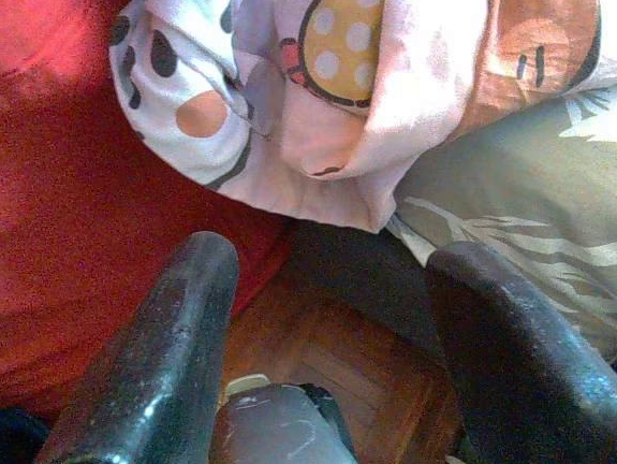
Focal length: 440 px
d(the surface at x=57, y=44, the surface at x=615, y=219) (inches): 13
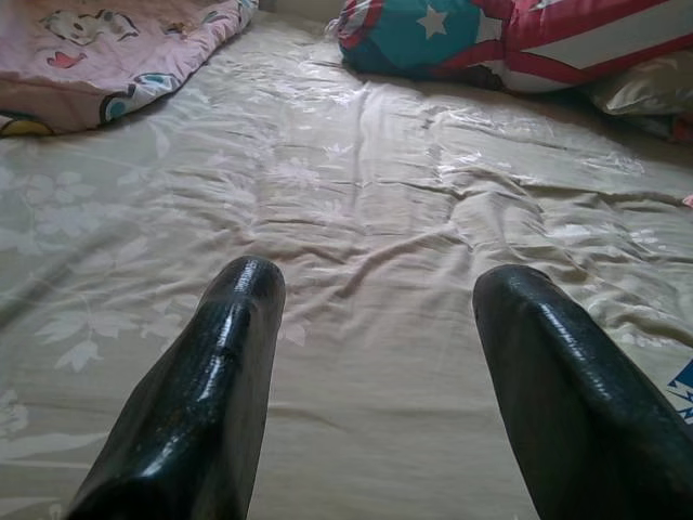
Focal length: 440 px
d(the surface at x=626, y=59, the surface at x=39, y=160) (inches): 43
